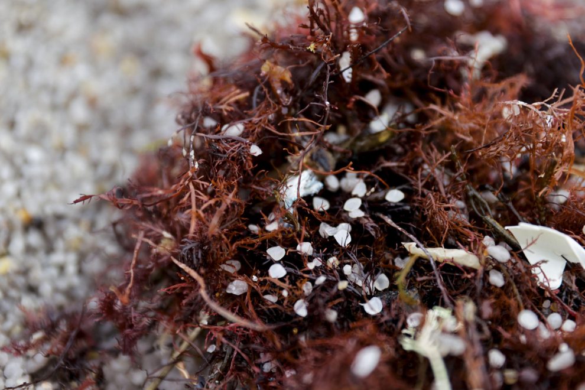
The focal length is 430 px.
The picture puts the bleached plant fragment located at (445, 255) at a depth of 90 millimetres.
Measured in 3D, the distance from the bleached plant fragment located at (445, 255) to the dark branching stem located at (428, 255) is 5 millimetres.
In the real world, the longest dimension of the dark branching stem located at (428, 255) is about 24 millimetres.
